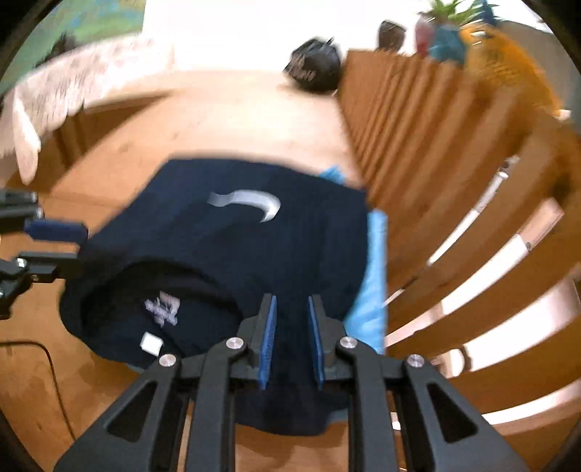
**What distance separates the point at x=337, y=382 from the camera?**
6.2 centimeters.

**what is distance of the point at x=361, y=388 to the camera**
5.3 centimeters.

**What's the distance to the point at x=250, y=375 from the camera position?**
6.2 centimeters.

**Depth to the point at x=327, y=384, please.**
6.3 centimeters.

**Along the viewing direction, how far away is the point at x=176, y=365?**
6.0 centimeters.

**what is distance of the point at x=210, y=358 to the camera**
6.4 centimeters.

